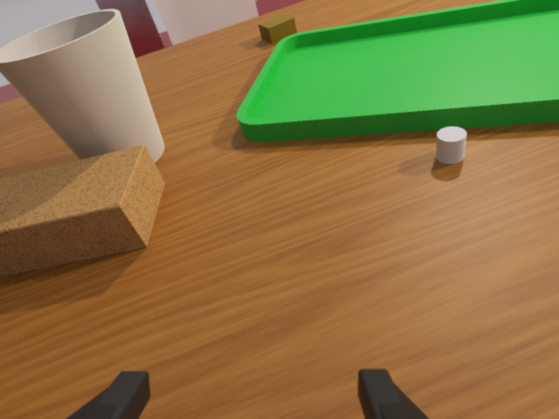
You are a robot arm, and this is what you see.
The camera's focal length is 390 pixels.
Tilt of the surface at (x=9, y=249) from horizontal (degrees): 90°
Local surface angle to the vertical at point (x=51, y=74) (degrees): 7°
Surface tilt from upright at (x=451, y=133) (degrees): 90°
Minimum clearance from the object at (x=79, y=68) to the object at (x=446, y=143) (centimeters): 20.6 centimeters
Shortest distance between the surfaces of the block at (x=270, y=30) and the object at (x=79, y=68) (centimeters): 19.5 centimeters
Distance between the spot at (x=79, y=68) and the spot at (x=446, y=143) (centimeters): 22.7 centimeters
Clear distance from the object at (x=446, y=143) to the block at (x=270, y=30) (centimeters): 28.7 centimeters
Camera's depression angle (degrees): 40°
